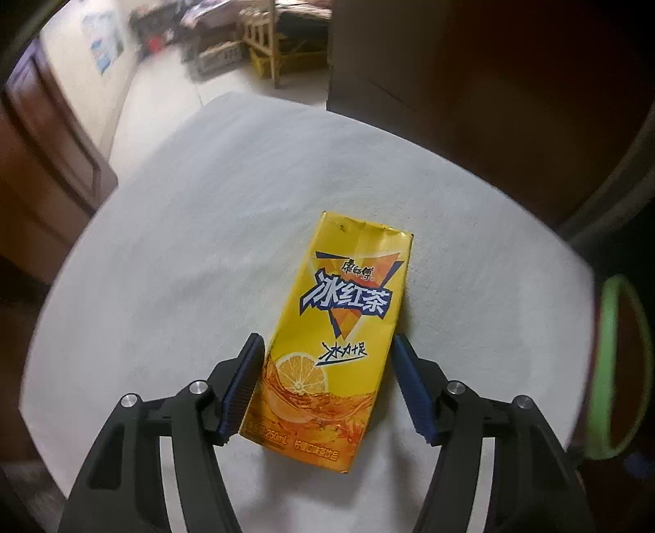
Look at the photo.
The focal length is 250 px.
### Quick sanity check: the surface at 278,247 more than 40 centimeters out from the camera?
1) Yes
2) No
2

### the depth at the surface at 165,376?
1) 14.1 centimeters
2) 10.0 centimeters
1

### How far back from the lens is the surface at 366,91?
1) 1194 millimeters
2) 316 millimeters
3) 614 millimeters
3

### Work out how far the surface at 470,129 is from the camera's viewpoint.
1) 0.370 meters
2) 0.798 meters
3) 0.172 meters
1

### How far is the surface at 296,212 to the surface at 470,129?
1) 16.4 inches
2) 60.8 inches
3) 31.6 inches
1

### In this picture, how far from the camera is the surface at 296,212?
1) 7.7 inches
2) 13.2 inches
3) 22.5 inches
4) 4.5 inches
1

